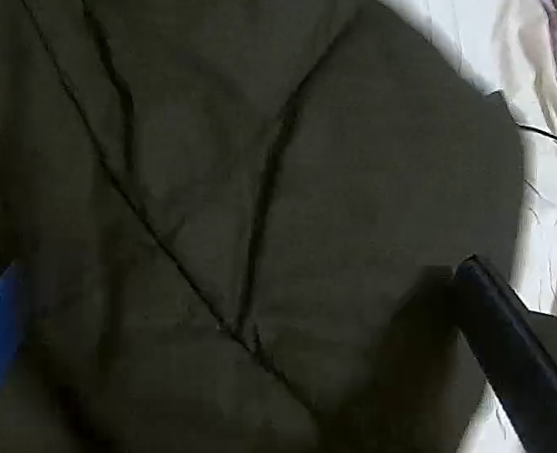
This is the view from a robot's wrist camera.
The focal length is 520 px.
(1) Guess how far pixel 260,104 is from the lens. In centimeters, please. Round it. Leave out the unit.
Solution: 12
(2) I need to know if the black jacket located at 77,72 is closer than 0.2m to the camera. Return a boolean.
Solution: true
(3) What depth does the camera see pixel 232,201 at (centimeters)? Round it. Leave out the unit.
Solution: 11
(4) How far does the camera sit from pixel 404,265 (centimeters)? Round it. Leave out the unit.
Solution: 12
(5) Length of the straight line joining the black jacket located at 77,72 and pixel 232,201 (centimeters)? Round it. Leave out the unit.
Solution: 4
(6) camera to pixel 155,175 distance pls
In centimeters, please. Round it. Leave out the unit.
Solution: 10
